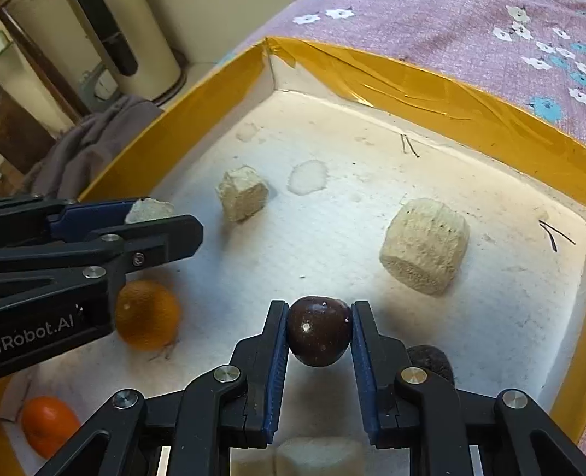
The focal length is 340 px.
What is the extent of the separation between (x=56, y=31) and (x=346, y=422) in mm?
1937

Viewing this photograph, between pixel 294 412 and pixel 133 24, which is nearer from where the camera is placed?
pixel 294 412

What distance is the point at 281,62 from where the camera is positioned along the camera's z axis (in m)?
0.196

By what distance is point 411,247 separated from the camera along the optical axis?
11.9 centimetres

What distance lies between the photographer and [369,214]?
0.159 metres

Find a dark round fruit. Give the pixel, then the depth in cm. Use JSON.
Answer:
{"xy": [319, 330], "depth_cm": 10.5}

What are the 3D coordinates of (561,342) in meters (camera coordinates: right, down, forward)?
(0.116, 0.048, 0.108)

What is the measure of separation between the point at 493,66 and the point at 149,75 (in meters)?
1.744

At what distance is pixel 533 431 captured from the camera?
5.1 centimetres

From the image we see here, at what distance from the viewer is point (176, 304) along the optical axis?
143 mm

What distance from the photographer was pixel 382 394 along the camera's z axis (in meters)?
0.074

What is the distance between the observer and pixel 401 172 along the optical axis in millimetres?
166

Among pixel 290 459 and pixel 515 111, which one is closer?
pixel 290 459

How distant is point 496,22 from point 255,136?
256mm

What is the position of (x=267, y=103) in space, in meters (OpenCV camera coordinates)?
(-0.018, -0.090, 0.213)

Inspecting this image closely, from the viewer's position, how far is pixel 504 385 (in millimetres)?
108

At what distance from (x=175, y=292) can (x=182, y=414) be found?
10.1 cm

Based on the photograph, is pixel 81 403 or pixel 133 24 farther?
pixel 133 24
